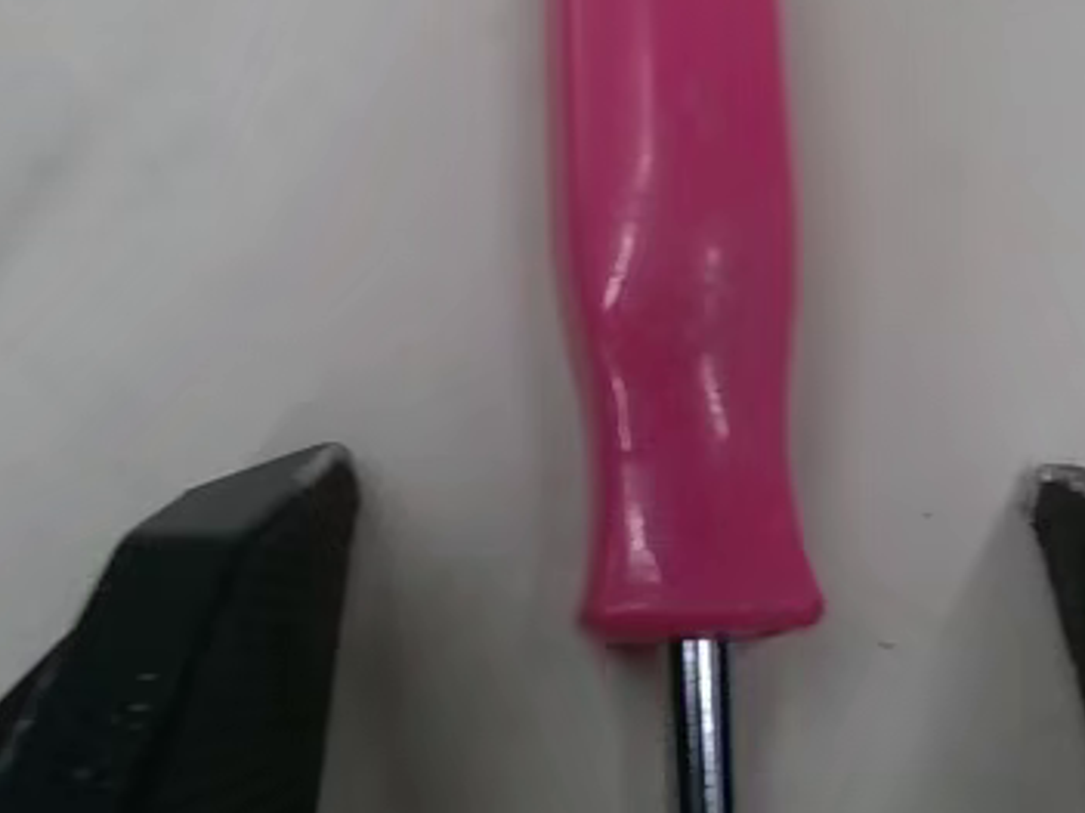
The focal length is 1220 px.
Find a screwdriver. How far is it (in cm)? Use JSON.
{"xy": [669, 125], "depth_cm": 9.6}
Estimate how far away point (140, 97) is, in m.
0.116
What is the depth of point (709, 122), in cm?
9.7
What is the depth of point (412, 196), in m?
0.113
